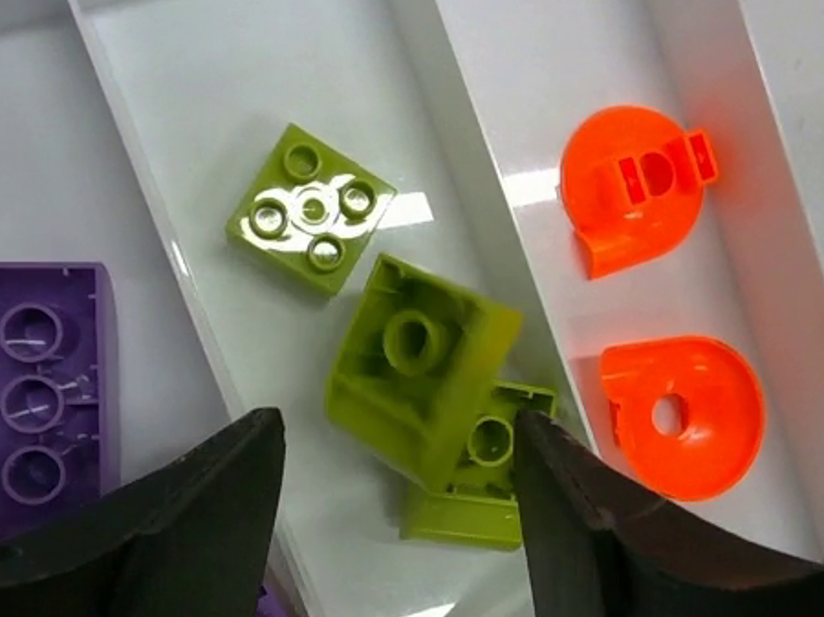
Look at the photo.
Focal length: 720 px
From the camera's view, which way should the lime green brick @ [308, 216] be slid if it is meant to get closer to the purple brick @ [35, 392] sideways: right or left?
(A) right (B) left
B

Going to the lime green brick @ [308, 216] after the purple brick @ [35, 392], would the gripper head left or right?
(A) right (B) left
A

